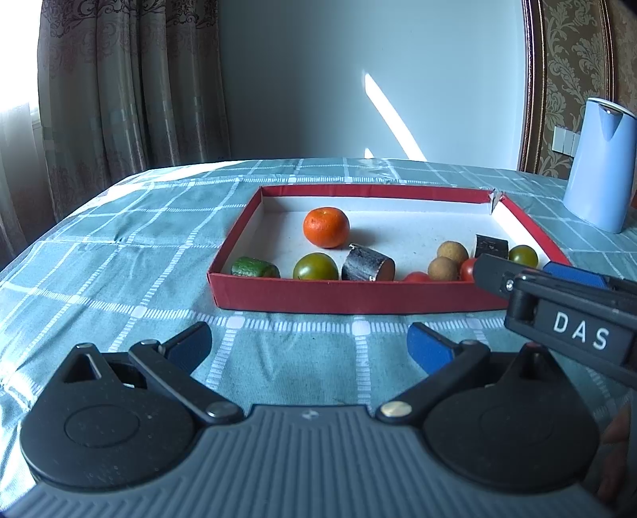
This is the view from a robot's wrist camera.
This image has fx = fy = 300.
What distance separates the spot at pixel 460,373 from the camera?
7.1 centimeters
Tell me how far into the scene the spot at pixel 482,153 sits, measured from the camera.
92.6 centimeters
Looking at this photo, what's the depth of the spot at pixel 419,172?
52.2 centimeters
Say how far the spot at pixel 216,173 is from the spot at pixel 482,153.
93.2 centimeters
How far do you reckon the spot at pixel 282,122 is from the spot at pixel 460,373?
123.8 centimeters
